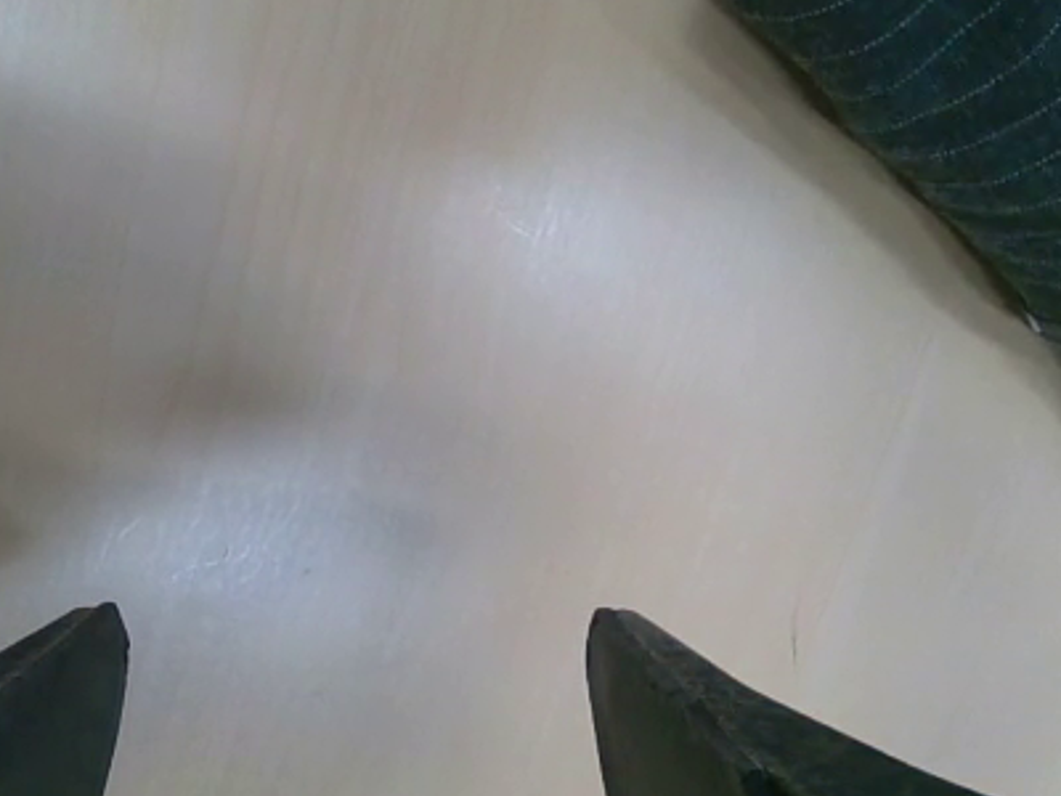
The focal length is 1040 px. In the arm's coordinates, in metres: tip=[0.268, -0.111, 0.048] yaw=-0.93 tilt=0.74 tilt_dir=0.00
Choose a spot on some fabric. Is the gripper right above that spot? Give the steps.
Fabric: at (1014, 30)
Going straight down, the gripper lands at: (251, 546)
Gap right in the image ≈ 0.119 m
Gap up in the image ≈ 0.085 m
Image right, in the arm's axes = (cos(yaw), sin(yaw)) = (cos(-0.93), sin(-0.93)) = (0.598, -0.802)
Image up, in the arm's axes = (-sin(yaw), cos(yaw)) = (0.802, 0.598)
Move = gap right × image right + gap up × image up = 0.119 × (0.598, -0.802) + 0.085 × (0.802, 0.598) = (0.139, -0.045) m
Target = tip + move = (0.268, -0.111) + (0.139, -0.045) = (0.407, -0.156) m
Length of the move = √(0.139² + (-0.045)²) = 0.146 m
Lined up (within 0.02 m)? 0.146 ≥ 0.02, so no
